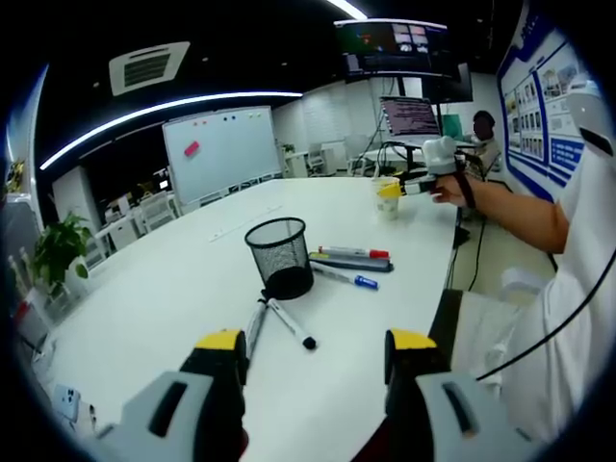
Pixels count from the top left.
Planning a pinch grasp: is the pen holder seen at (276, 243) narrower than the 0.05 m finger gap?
No

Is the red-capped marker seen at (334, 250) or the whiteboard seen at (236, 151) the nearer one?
Should be the red-capped marker.

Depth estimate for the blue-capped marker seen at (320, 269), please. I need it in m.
It's roughly 0.332 m from the lens.

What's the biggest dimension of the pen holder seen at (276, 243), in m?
0.125 m, roughly.

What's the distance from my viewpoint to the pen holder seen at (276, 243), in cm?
Depth: 24.6 cm.

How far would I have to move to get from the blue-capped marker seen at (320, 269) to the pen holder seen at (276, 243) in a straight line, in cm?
Roughly 11.2 cm.

